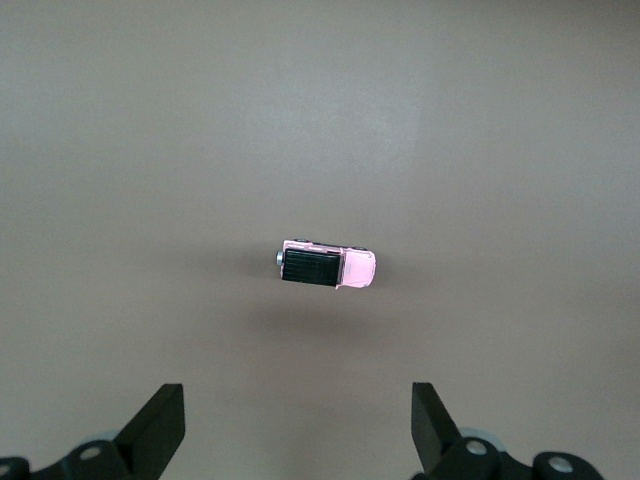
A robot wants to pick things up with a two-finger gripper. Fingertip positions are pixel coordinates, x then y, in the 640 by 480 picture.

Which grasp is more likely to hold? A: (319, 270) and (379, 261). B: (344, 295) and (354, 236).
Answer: B

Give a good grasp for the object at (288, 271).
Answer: [[323, 288], [329, 238]]

